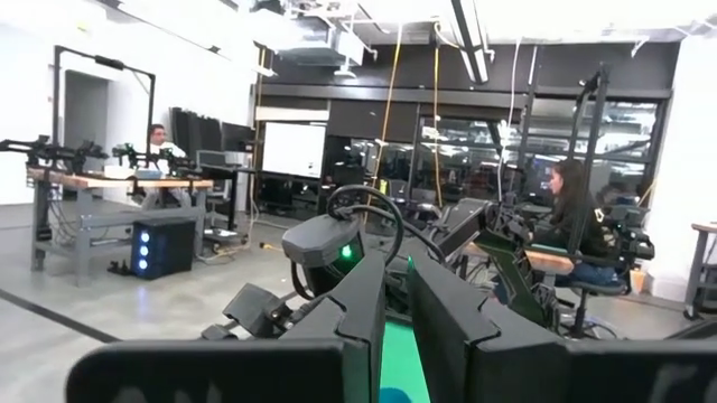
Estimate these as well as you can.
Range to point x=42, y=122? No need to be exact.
Close to 4.0 metres.
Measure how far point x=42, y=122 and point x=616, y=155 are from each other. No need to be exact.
About 6.5 metres.
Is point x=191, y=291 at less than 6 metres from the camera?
Yes.
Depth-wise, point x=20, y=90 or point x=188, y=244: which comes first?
Point x=188, y=244 is in front.
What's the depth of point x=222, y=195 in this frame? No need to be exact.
Depth: 3.9 metres.
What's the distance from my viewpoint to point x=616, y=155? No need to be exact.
4.2 metres, roughly.
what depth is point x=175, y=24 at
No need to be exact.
Roughly 3.9 metres from the viewpoint.
